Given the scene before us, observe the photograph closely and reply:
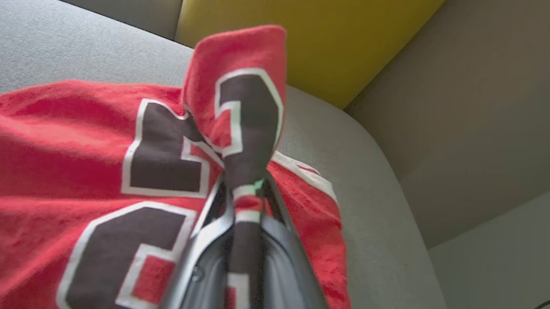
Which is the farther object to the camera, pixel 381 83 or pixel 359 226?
pixel 381 83

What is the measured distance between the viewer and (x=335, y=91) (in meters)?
0.491

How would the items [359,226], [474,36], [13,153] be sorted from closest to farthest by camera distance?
1. [13,153]
2. [359,226]
3. [474,36]

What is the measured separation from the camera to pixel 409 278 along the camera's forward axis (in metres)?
0.301

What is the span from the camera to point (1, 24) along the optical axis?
0.695ft

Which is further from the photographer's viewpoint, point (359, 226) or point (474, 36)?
point (474, 36)

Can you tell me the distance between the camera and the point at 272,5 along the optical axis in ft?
1.234

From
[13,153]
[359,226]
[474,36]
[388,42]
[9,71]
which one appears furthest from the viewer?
[388,42]

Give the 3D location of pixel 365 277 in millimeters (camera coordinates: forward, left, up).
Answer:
(274, -72, -98)

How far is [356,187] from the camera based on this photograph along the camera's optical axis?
0.352 metres

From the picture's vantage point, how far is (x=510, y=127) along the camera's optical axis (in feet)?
1.166

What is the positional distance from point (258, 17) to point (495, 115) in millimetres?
282

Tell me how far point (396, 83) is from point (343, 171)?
0.165 m

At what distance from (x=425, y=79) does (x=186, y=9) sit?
31.2 cm

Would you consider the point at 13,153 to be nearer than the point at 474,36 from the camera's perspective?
Yes

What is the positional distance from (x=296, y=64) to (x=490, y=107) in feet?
0.747

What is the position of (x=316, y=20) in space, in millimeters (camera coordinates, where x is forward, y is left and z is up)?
(394, -53, 168)

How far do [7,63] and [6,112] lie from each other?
0.289 ft

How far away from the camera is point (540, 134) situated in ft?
1.180

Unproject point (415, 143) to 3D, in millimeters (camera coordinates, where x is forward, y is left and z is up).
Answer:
(428, -178, 15)

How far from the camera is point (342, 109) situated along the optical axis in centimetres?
52.6

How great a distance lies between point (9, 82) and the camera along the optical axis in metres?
0.185

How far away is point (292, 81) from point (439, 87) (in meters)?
0.187
